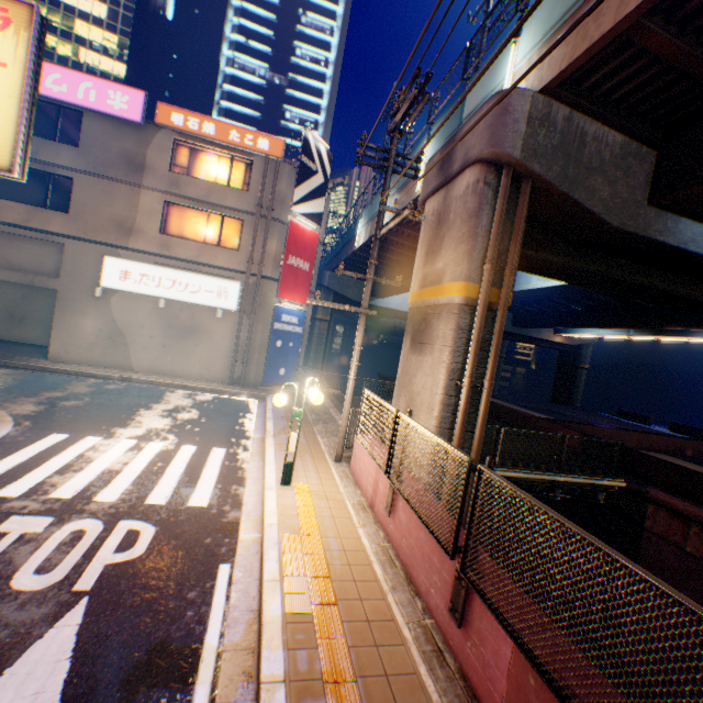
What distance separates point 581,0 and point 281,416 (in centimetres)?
1334

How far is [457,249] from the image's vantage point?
842 centimetres

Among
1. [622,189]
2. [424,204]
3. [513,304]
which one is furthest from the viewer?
[513,304]

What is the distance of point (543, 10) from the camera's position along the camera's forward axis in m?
7.84

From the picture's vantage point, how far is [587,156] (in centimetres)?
798

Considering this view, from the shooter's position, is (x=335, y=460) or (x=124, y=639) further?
(x=335, y=460)

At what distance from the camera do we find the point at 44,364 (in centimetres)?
1523

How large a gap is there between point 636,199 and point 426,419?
23.8 ft

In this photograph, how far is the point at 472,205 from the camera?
8.18m

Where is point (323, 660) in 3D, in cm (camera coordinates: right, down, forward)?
(-29, 321, 365)

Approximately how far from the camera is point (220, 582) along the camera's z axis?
477 cm

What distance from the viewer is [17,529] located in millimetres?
5098

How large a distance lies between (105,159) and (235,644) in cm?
1997

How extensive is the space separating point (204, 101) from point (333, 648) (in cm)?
5337

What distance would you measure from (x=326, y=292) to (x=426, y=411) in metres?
26.1

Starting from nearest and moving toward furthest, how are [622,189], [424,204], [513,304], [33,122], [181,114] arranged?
[33,122], [622,189], [424,204], [181,114], [513,304]

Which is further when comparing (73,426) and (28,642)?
(73,426)

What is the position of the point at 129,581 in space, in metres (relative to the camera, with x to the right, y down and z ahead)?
(-2.86, 2.96, 4.52)

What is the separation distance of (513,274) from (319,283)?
26577mm

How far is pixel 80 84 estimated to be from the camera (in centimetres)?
1559

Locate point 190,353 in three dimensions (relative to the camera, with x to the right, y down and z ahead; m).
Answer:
(-8.08, 0.08, 17.64)

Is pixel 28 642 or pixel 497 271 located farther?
pixel 497 271

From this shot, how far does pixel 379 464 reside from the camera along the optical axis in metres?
6.63
